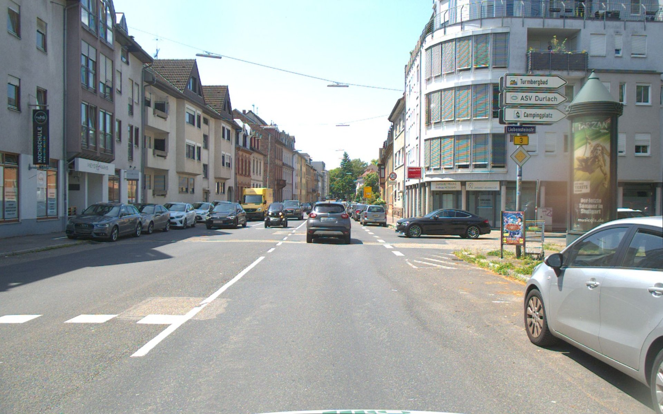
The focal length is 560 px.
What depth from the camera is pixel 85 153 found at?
27329 millimetres

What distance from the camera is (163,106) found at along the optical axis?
43.7m

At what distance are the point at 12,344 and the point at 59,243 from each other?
49.6 feet

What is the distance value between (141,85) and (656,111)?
3256 centimetres

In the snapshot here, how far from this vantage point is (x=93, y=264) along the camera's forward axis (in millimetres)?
13484

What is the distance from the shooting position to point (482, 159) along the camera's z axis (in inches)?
1281

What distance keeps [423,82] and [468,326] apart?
105 ft

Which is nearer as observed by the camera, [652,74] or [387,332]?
[387,332]

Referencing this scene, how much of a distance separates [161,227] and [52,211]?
542 cm

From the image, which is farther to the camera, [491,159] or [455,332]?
[491,159]

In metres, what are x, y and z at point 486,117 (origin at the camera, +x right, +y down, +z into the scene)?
(8.73, -4.79, 32.52)

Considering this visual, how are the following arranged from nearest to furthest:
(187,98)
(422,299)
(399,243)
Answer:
(422,299), (399,243), (187,98)

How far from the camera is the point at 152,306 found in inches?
310

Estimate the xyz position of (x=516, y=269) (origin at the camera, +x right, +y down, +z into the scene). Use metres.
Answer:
(3.99, 1.41, 12.42)

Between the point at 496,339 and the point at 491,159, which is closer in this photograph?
the point at 496,339

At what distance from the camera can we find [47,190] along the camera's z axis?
2476 cm

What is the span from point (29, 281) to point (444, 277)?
8217 mm

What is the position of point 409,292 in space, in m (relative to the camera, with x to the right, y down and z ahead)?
(1.26, 1.48, 9.75)

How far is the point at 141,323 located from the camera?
6.85 m

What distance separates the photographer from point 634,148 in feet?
106

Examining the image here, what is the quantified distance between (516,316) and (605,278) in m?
2.89

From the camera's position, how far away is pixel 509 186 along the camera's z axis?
32.7 meters

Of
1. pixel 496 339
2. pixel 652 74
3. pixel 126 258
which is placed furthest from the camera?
pixel 652 74
